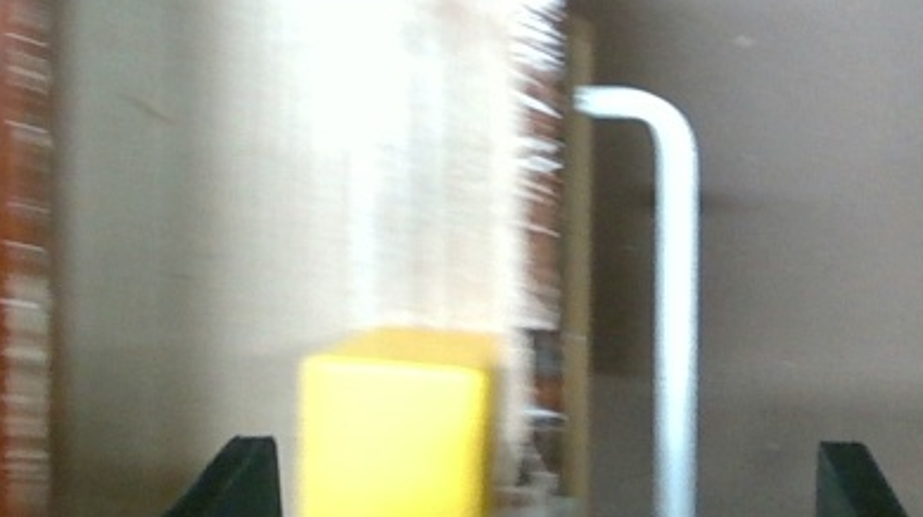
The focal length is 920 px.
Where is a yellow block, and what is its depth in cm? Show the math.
Location: (397, 401)
Edges: (300, 433), (492, 439)
Size in pixels = √((492 - 300)² + (439 - 433)²) = 192 px
Real size ≈ 5.4 cm
Depth = focal length · real size / size in pixels = 920 · 5.4 / 192 = 25.9 cm
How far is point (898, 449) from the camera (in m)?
0.39
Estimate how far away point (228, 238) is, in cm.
28.9
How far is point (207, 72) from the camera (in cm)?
28.6
